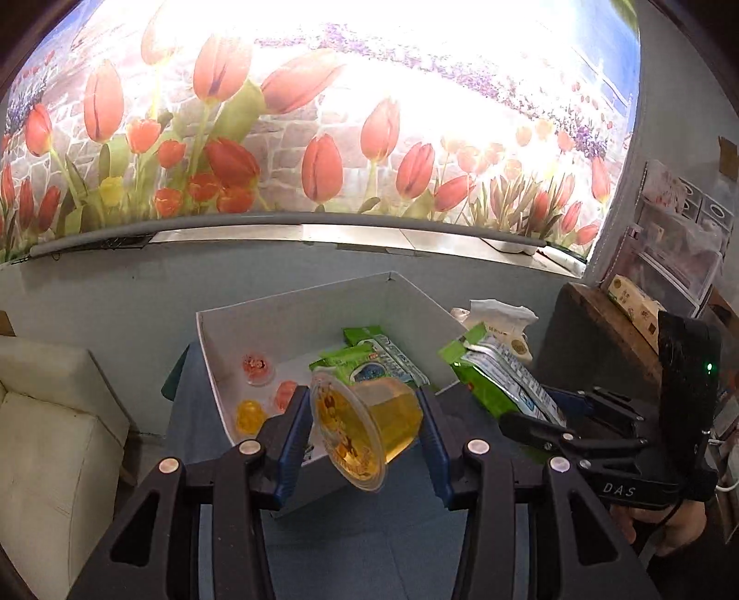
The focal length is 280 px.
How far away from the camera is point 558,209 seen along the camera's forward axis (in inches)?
20.51

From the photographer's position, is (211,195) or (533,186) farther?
(533,186)

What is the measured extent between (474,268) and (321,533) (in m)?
0.525

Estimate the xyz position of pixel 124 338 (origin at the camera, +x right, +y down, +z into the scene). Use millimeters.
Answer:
(-535, 43, 461)

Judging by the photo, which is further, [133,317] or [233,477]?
[133,317]

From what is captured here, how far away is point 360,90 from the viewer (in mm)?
295

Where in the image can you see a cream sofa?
(51,442)

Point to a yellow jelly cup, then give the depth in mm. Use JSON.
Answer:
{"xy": [369, 424], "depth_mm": 90}

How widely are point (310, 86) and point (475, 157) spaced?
290 millimetres

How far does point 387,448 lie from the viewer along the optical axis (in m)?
0.094

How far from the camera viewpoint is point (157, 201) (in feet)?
1.001

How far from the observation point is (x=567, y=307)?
688 millimetres

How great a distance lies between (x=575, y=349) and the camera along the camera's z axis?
0.859 metres

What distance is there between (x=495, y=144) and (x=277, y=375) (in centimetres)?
51.7

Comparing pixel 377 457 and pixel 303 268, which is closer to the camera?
pixel 377 457

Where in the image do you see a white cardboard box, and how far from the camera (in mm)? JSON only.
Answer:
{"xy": [295, 313], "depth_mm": 361}

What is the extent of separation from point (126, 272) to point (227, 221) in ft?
0.836

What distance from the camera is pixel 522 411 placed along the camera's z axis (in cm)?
16.1

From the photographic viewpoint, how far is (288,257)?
45.6 centimetres

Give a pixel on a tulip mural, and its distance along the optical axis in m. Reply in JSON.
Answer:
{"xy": [277, 116], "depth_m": 0.293}

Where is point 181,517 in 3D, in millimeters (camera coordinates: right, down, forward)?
(-46, 49, 46)
